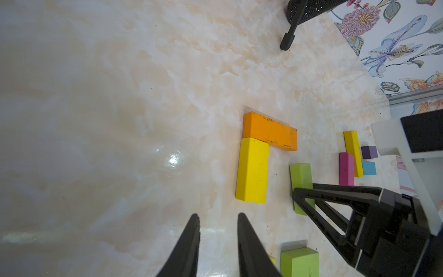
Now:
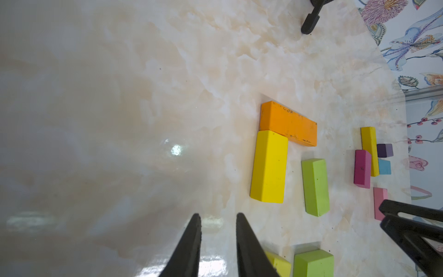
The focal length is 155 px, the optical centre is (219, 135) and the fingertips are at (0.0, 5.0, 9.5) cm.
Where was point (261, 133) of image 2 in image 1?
[244, 140]
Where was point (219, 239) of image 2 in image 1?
[206, 236]
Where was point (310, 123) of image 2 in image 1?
[290, 129]
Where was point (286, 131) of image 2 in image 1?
[266, 137]
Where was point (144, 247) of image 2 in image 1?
[138, 242]
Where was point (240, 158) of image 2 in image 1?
[225, 163]
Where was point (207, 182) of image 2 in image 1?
[194, 185]
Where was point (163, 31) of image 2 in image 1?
[154, 57]
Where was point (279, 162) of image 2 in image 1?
[260, 165]
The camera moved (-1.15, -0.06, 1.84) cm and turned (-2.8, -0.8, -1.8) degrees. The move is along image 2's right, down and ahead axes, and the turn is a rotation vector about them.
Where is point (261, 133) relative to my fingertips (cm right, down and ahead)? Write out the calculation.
Same point in image 1: (244, 140)
Lens distortion: small
Corrected for the turn = (244, 140) rotated by (2.8, 0.8, 1.8) degrees = (246, 133)
Disparity in x = 246 − 261 = -15 px
Pixels from centre = 246 − 219 = 27 px
Depth = (focal length × move right − pixels from centre × move ahead) ÷ disparity = (155 × (-1.15) − 27 × 1.84) ÷ (-15) = (-178.25 − 49.68) ÷ (-15) = -227.93 ÷ (-15) = 15.2 cm
Right of the camera = (x − centre x) × depth ÷ focal length = (261 − 219) × 15.2 ÷ 155 = 4.1 cm
Down from the camera = (y − centre y) × depth ÷ focal length = (133 − 135) × 15.2 ÷ 155 = -0.2 cm
Offset = (right, down, depth) − fingertips = (4.1, -0.2, 15.2) − (0.0, 5.0, 9.5) = (4.1, -5.2, 5.7) cm
Between the fingers? no
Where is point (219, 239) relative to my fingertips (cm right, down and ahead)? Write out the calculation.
Same point in image 1: (206, 236)
Lens distortion: small
Corrected for the turn = (206, 236) rotated by (2.8, 0.8, 1.8) degrees = (206, 225)
Disparity in y = 225 − 239 = -14 px
Pixels from centre = 225 − 135 = 90 px
Depth = (focal length × move down − pixels from centre × move ahead) ÷ disparity = (155 × (-0.06) − 90 × 1.84) ÷ (-14) = (-9.3 − 165.6) ÷ (-14) = -174.9 ÷ (-14) = 12.5 cm
Right of the camera ≈ 0.0 cm
Down from the camera ≈ 7.9 cm
Offset = (right, down, depth) − fingertips = (0.0, 7.9, 12.5) − (0.0, 5.0, 9.5) = (0.0, 2.9, 3.0) cm
Between the fingers? no
